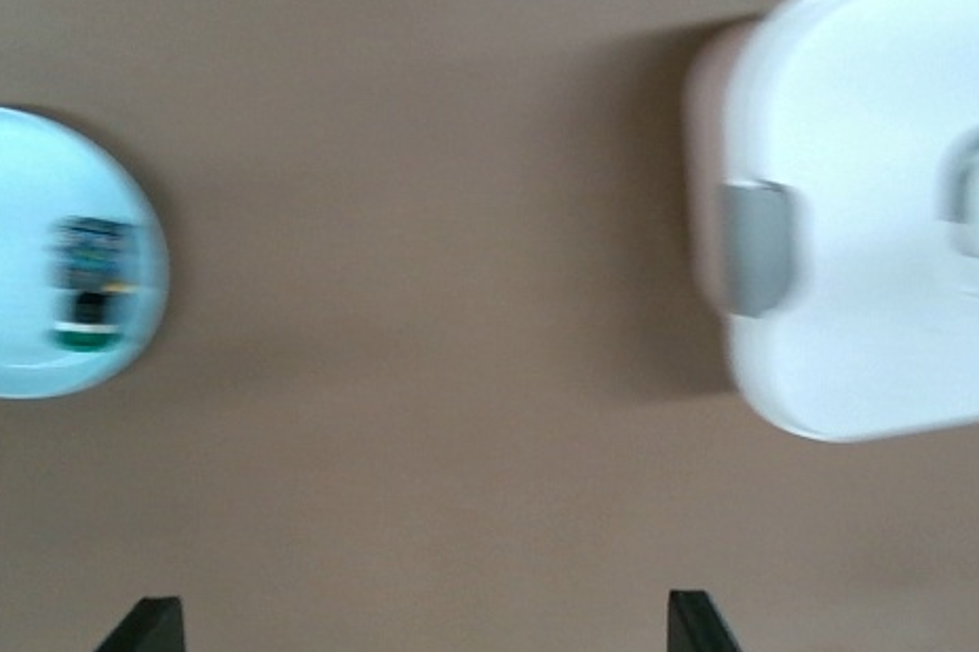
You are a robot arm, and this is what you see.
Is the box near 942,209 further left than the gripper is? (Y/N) N
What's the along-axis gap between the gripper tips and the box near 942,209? approximately 0.236 metres
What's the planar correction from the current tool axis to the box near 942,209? 0.231 metres right; 0.085 metres up
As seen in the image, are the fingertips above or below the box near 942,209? below
